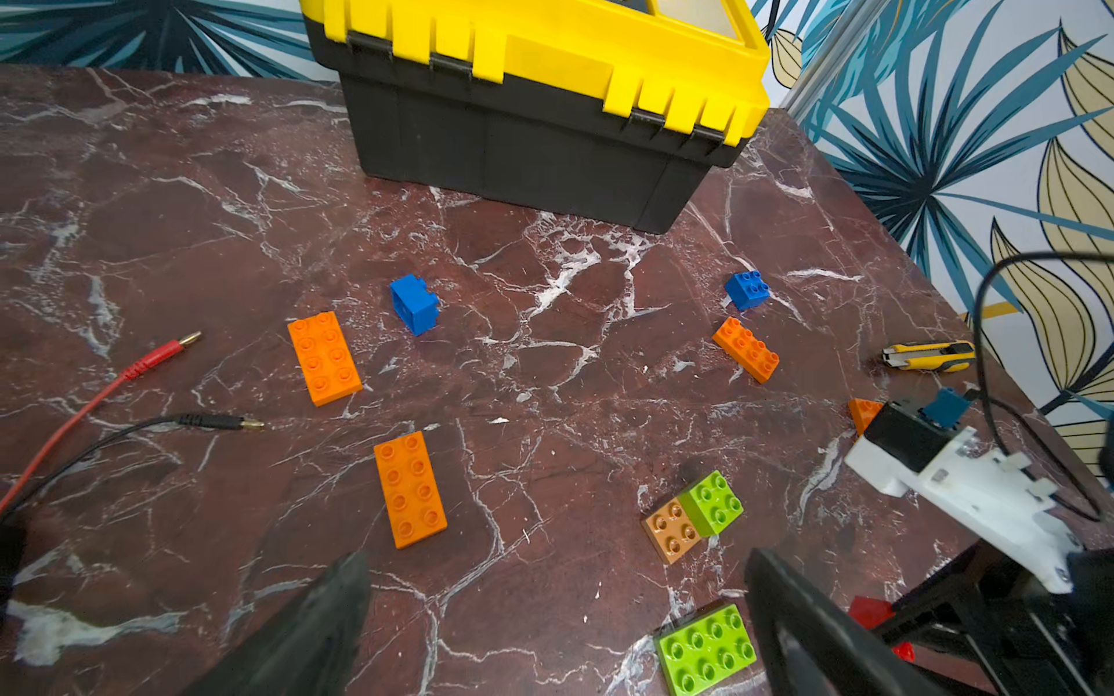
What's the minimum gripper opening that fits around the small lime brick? 3.7 cm
